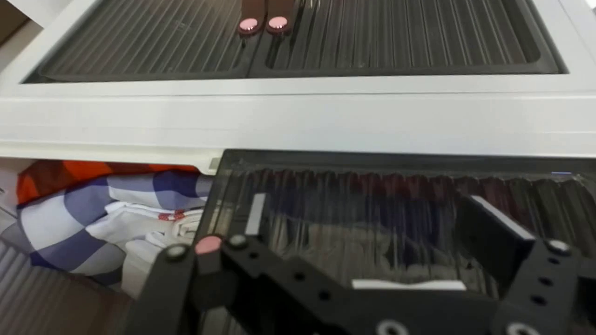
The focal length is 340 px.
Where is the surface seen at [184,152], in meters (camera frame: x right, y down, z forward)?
(-0.073, -0.010, 0.218)

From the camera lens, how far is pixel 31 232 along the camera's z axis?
30.1 centimetres

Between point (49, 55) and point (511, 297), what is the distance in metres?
0.37

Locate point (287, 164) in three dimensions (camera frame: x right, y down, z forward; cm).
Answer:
(-0.6, -0.3, 20.3)

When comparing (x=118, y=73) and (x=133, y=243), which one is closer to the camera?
(x=118, y=73)

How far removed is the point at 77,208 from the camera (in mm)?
300

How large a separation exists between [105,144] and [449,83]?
0.735ft

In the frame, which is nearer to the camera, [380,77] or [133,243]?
[380,77]

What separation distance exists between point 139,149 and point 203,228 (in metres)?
0.08

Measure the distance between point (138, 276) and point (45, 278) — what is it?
9.0 cm

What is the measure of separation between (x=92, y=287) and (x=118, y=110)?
0.26 m

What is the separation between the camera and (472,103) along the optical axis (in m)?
0.20

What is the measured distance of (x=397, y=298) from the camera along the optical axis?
0.09m

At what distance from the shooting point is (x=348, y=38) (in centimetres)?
25.7

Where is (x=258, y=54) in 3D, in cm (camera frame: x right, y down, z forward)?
(-3.1, -8.7, 25.9)

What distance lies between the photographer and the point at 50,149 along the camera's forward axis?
0.787 ft

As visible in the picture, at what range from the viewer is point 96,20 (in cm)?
33.5

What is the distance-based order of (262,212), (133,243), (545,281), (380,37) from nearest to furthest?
(545,281), (262,212), (380,37), (133,243)

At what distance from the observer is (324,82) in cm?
22.8

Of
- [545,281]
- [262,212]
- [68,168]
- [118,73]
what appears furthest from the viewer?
[68,168]

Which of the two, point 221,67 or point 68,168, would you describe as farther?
point 68,168

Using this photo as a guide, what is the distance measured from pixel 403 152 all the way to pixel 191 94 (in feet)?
0.49

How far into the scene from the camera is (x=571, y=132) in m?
0.18
